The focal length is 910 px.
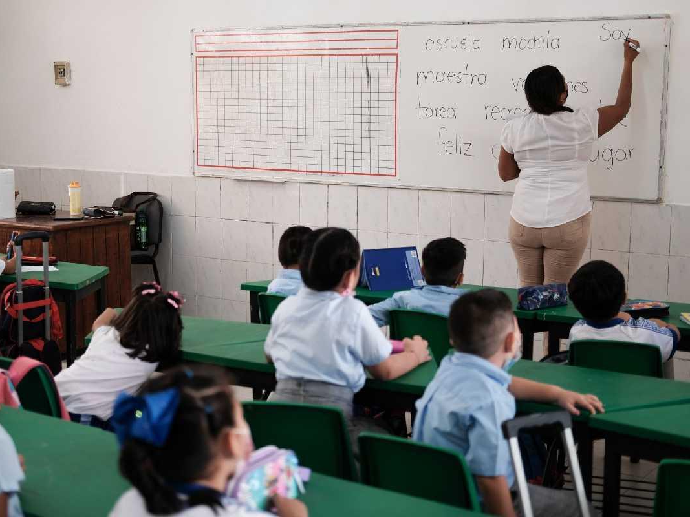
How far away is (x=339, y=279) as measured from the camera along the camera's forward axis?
295 centimetres

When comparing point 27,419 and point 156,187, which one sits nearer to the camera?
point 27,419

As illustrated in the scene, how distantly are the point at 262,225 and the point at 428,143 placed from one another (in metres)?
1.52

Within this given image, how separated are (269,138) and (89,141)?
181 centimetres

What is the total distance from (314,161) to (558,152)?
2.02 metres

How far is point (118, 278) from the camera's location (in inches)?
260

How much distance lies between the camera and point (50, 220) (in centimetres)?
620

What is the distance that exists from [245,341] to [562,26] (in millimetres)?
2913

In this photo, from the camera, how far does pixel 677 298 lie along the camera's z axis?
5221 mm

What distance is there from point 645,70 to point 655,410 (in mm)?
2999

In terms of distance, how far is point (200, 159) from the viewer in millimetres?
6960

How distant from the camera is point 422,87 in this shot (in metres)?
5.87

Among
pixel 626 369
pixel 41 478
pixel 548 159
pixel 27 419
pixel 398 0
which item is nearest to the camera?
pixel 41 478

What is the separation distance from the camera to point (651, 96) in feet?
16.8

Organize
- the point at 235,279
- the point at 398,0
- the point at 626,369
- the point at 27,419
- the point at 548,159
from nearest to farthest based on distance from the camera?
the point at 27,419, the point at 626,369, the point at 548,159, the point at 398,0, the point at 235,279

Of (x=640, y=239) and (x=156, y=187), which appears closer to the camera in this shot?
(x=640, y=239)

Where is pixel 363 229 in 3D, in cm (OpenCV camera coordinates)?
(13, -20, 629)

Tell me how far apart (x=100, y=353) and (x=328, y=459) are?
1.25 m

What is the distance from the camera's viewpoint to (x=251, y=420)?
2447 mm

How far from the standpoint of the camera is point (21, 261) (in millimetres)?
5084

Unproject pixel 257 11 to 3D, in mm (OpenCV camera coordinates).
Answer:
(-629, -1764, 6511)

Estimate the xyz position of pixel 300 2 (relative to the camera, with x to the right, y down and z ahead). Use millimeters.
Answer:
(-309, -1768, 6297)

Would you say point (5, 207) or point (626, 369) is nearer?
point (626, 369)
